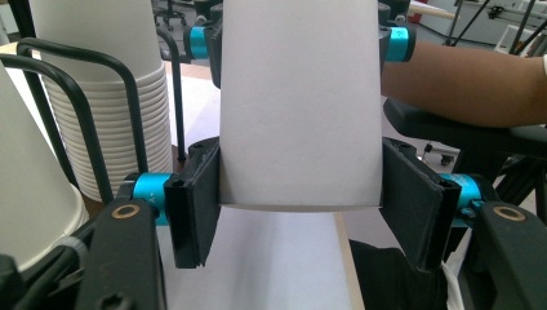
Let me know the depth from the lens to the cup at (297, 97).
8.8 cm
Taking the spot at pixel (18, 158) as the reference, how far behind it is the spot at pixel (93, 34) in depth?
3.5 cm
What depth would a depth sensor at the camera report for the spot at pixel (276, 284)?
19.8 cm
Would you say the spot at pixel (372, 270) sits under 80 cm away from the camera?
Yes
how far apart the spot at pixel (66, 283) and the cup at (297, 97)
7.6 cm
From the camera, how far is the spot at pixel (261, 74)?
8.9 cm
